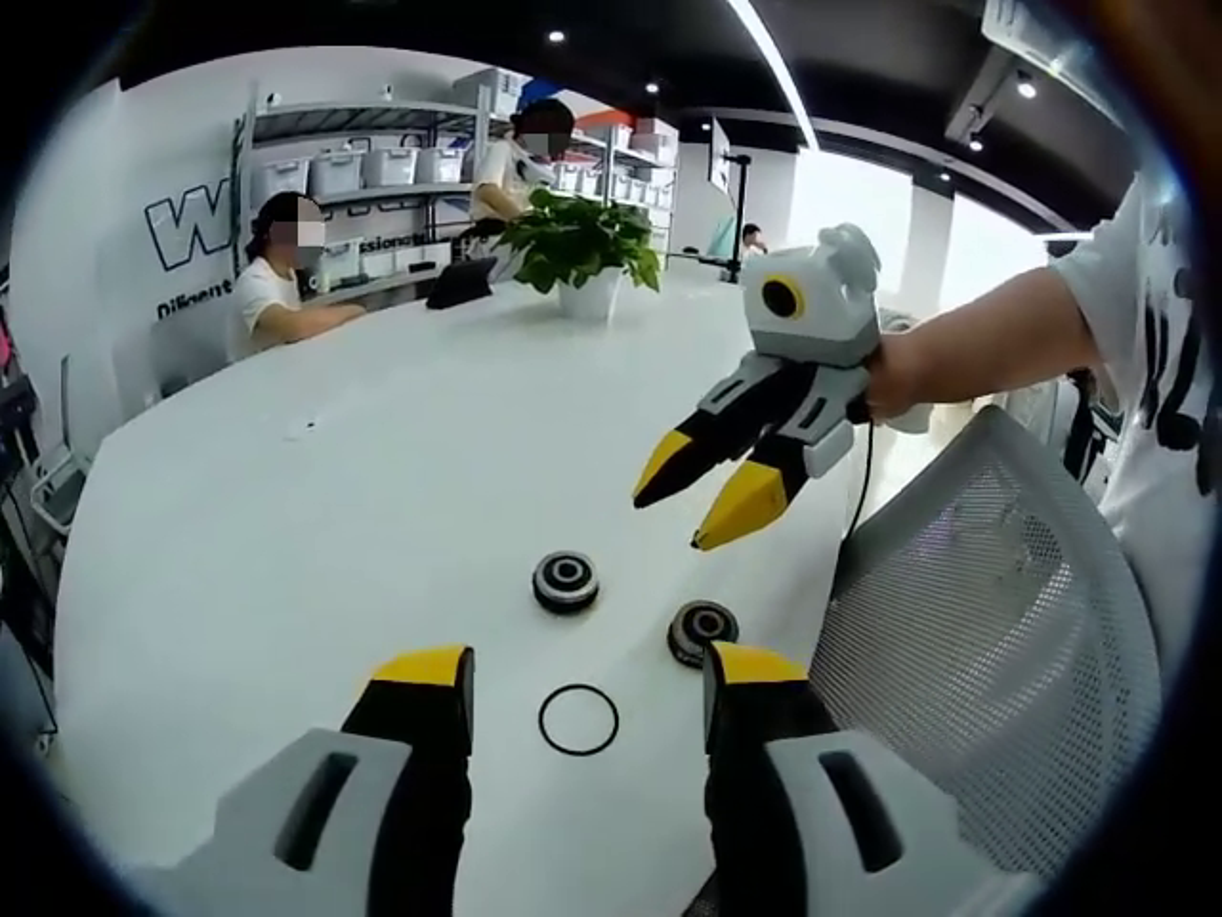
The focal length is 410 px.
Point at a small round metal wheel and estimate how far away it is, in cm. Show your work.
Position in the image: (566, 581)
Edges: (533, 583), (598, 583)
Size in the image = 598 - 533 = 65 px
Actual size ≈ 4.2 cm
Depth = focal length * actual size / size in the image = 410 * 4.2 / 65 = 26.5 cm
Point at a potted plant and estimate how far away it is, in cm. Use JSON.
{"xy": [579, 243], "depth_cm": 73.6}
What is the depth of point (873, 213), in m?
3.17
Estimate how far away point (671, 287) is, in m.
1.43
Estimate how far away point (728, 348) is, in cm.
77.3
